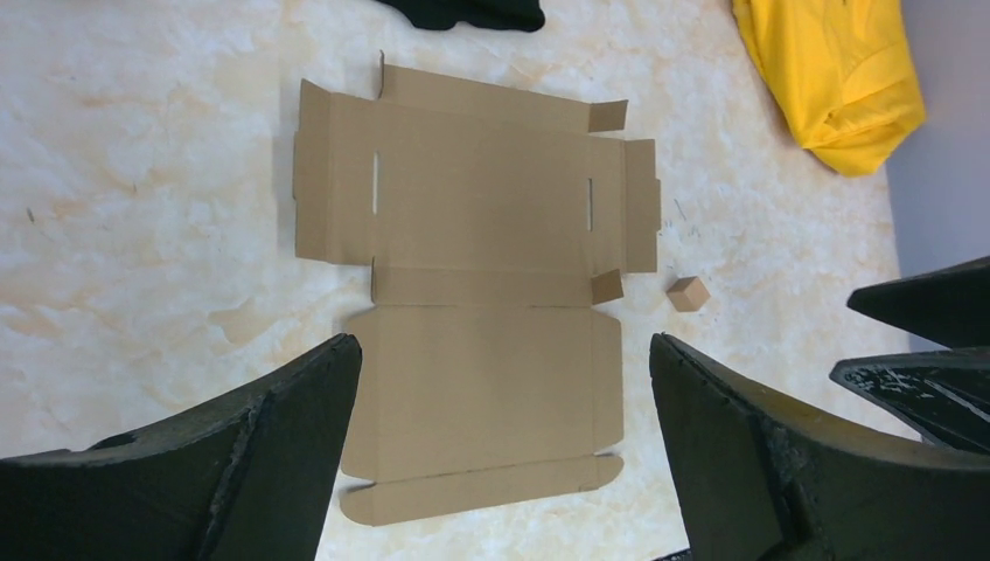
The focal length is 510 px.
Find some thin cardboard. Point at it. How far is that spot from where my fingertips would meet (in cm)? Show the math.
Where the fingertips would meet: at (503, 346), depth ≈ 14.9 cm
Thin cardboard: at (462, 187), depth ≈ 42.0 cm
Ahead = object depth - fingertip depth = 42.0 - 14.9 = 27.1 cm
Right of the fingertips ≈ -3.4 cm
Down from the fingertips ≈ -9.7 cm
Distance = √(ahead² + right² + down²) = √(27.1² + (-3.4)² + (-9.7)²) = 29.0 cm
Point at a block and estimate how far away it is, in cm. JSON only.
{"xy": [689, 295], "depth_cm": 48.0}
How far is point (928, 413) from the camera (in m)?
0.22
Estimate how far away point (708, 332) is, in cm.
51.7
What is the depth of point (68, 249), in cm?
31.0
